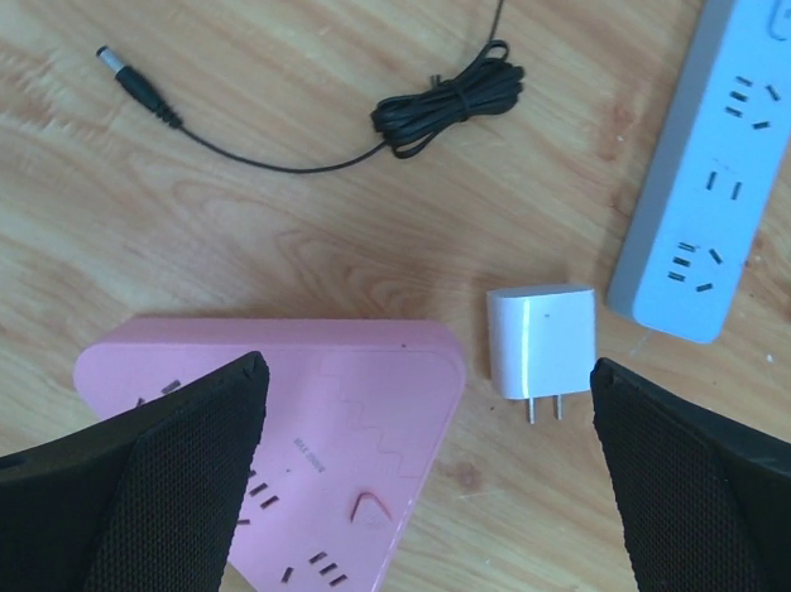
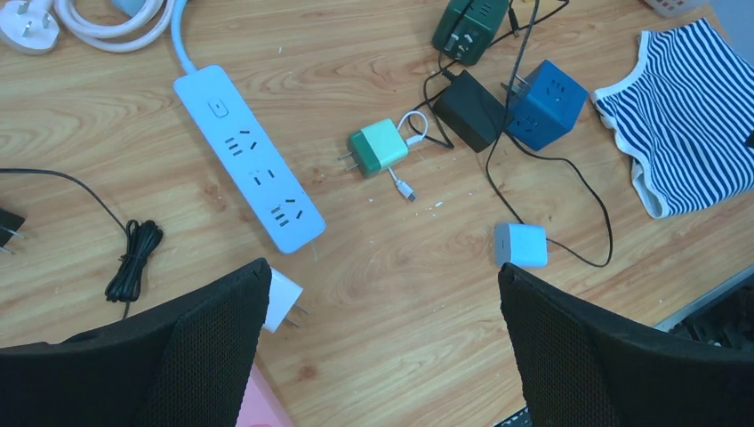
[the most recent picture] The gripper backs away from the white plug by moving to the right.
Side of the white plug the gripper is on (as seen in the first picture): left
